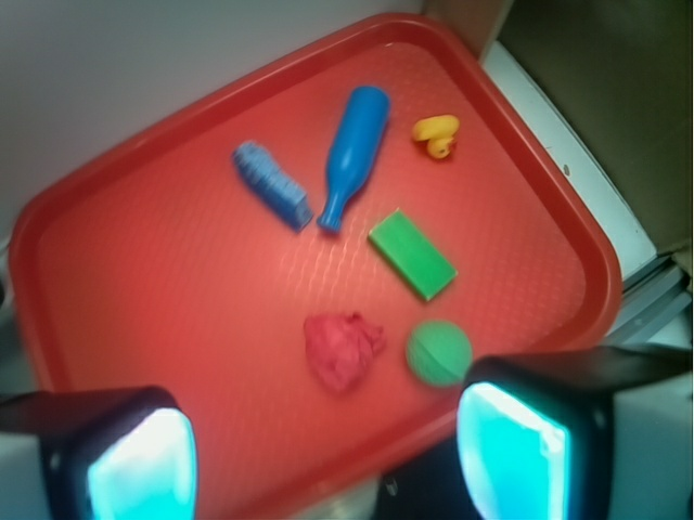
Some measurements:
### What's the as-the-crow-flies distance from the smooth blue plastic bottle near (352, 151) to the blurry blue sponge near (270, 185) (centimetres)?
Close to 6.6 centimetres.

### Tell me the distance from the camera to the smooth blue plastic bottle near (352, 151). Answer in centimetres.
The smooth blue plastic bottle near (352, 151) sits about 26.3 centimetres away.

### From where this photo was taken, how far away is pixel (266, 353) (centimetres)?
I'd estimate 26.1 centimetres.

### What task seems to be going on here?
A gripper seems to be getting ready to pick up small objects from a tray.

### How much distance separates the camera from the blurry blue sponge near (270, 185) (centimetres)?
26.7 centimetres or so.

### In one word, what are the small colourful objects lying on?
Tray

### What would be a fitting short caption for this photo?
Colourful small objects on a red tray

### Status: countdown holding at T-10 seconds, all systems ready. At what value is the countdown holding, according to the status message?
T-10 seconds

